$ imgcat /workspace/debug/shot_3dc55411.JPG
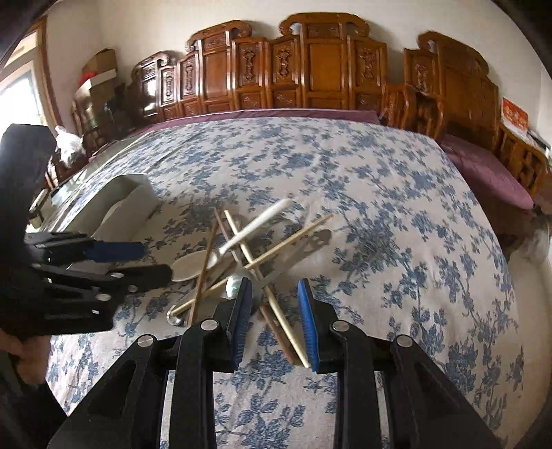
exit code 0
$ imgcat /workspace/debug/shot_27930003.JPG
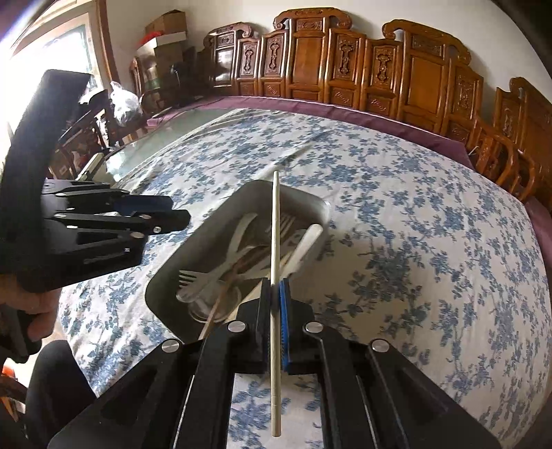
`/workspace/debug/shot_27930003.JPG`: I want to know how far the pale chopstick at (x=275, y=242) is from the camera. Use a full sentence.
From where the picture was taken, the pale chopstick at (x=275, y=242) is about 14.6cm away.
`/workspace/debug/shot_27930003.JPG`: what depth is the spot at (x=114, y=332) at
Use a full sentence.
The distance between the lens and the spot at (x=114, y=332) is 19.6cm.
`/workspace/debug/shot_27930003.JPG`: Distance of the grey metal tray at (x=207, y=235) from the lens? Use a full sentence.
Along the camera's viewing axis, the grey metal tray at (x=207, y=235) is 24.4cm out.
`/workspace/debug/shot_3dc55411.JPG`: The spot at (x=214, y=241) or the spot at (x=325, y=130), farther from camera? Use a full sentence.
Given the spot at (x=214, y=241) and the spot at (x=325, y=130), the farther one from the lens is the spot at (x=325, y=130).
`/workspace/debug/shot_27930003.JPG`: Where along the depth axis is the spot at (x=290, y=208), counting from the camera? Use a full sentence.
The scene depth at the spot at (x=290, y=208) is 28.4cm.
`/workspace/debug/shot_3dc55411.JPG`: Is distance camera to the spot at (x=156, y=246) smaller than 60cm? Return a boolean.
True
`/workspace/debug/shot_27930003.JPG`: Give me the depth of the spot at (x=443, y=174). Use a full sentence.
In camera coordinates, the spot at (x=443, y=174) has a depth of 36.8cm.
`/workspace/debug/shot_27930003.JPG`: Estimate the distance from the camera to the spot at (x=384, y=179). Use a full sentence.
The scene depth at the spot at (x=384, y=179) is 35.6cm.
